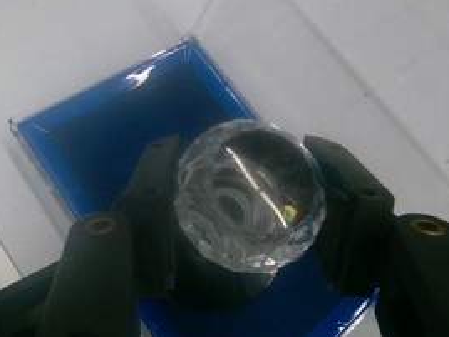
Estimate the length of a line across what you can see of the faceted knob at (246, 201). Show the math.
Actual size ≈ 3.5 cm
Endpoints: (216, 262), (281, 132)
Size in pixels = sqrt((281 - 216)^2 + (262 - 132)^2) = 145 px
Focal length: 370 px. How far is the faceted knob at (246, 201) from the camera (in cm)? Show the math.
Distance = focal length * actual size / size in pixels = 370 * 3.5 / 145 = 8.9 cm
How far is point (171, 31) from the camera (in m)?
0.186
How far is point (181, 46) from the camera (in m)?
0.164
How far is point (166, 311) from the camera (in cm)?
12.1
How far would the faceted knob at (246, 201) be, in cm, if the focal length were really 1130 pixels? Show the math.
Distance = focal length * actual size / size in pixels = 1130 * 3.5 / 145 = 27.3 cm
